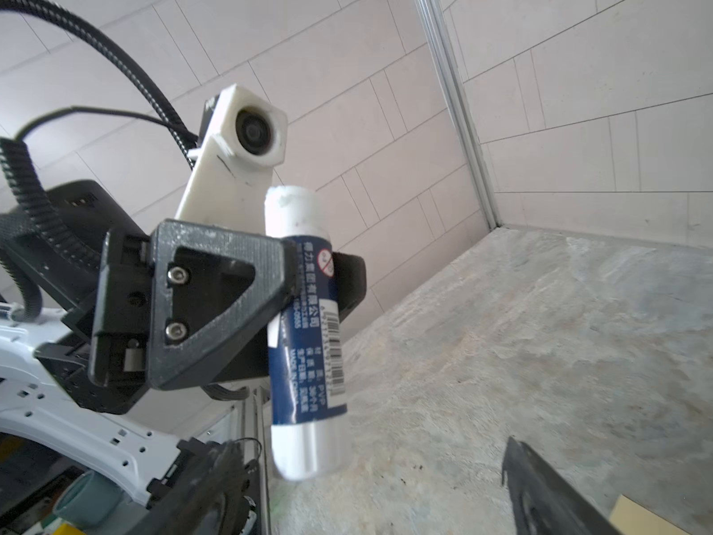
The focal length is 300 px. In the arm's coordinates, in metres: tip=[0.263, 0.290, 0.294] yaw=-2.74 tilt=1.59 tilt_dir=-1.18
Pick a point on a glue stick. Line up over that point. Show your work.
Glue stick: at (306, 370)
Going straight down, the gripper lands: below the image
Offset right in the image ~ -0.008 m
Offset up in the image ~ 0.012 m
Image right, in the arm's axes = (cos(yaw), sin(yaw)) = (cos(-2.74), sin(-2.74)) = (-0.920, -0.391)
Image up, in the arm's axes = (-sin(yaw), cos(yaw)) = (0.391, -0.920)
Move = offset right * image right + offset up * image up = -0.008 * (-0.920, -0.391) + 0.012 * (0.391, -0.920) = (0.012, -0.008) m
Goal = tip + move = (0.263, 0.290) + (0.012, -0.008) = (0.275, 0.282) m
Distance to move = sqrt(0.012**2 + (-0.008)**2) = 0.014 m
Lined up before the move (within 0.02 m)? 0.014 < 0.02, so yes
